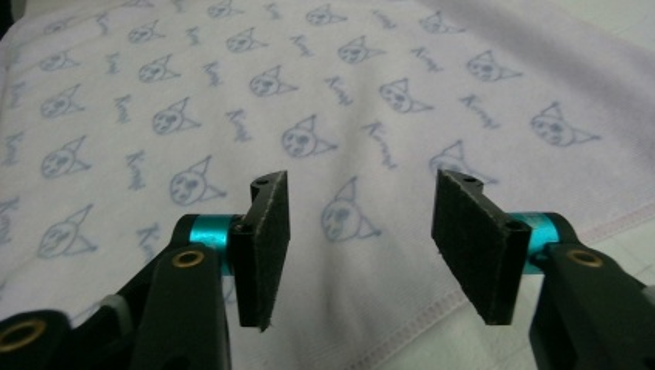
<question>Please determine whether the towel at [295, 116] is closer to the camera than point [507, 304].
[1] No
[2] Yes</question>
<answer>1</answer>
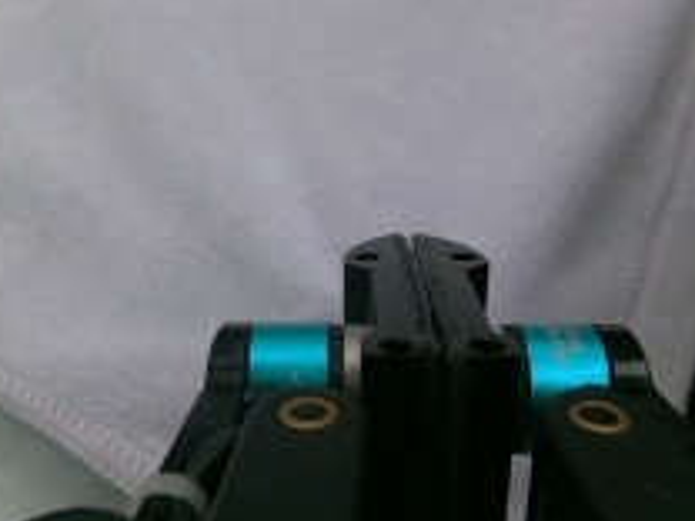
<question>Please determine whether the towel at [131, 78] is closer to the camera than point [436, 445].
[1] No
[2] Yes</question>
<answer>1</answer>
